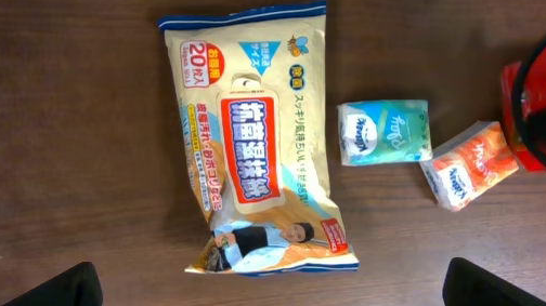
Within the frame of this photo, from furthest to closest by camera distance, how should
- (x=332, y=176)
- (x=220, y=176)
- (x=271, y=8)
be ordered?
(x=332, y=176)
(x=271, y=8)
(x=220, y=176)

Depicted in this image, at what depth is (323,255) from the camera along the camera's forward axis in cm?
27.3

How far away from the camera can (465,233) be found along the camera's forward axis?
333 millimetres

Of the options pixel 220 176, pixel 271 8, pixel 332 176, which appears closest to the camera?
pixel 220 176

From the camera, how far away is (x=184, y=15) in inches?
11.27

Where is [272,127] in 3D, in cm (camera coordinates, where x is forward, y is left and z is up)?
(28.0, 0.0, 2.1)

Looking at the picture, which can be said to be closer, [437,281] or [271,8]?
[271,8]

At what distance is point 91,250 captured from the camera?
0.947 feet

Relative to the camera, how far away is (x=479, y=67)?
0.338m

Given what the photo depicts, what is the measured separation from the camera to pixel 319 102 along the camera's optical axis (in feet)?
0.939

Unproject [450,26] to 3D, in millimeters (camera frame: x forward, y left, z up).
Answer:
(334, -169, 121)

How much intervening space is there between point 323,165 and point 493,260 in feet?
0.661

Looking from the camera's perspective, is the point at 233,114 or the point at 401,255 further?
the point at 401,255

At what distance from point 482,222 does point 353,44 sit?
0.210 metres

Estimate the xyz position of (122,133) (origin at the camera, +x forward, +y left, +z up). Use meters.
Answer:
(0.294, 0.125, 0.016)

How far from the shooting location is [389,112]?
0.979 ft

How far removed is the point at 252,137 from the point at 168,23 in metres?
0.115

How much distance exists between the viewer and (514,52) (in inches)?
13.50

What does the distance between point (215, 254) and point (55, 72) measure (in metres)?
0.198

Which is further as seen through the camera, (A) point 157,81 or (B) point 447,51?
(B) point 447,51

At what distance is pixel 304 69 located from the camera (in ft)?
0.926

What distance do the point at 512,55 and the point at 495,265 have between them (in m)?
0.206

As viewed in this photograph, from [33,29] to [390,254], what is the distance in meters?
0.364
